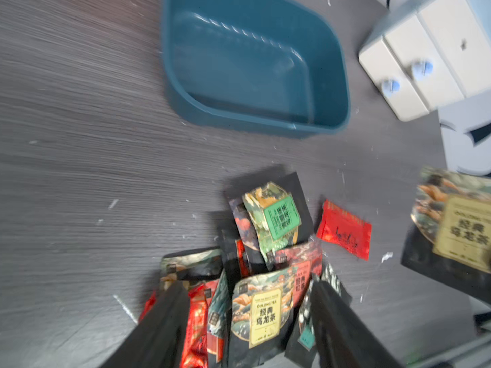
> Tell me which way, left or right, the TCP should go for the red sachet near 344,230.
right
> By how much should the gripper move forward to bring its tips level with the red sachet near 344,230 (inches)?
~7.8in
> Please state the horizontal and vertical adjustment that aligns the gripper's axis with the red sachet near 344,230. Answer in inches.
5.9in right and 5.5in down
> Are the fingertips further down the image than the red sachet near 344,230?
yes
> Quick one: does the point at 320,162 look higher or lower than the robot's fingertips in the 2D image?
higher
